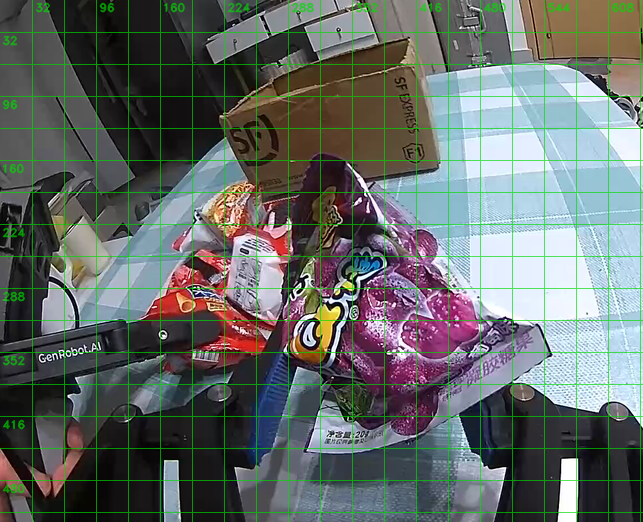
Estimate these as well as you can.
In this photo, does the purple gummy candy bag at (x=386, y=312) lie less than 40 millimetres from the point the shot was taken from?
no
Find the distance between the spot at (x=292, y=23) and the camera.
1471 millimetres
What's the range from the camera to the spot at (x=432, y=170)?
293 millimetres
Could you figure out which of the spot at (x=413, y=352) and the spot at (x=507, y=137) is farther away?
the spot at (x=507, y=137)
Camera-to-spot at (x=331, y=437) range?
112 millimetres
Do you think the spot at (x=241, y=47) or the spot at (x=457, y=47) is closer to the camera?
the spot at (x=457, y=47)
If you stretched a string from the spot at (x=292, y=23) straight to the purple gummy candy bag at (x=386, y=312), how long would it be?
1889 millimetres
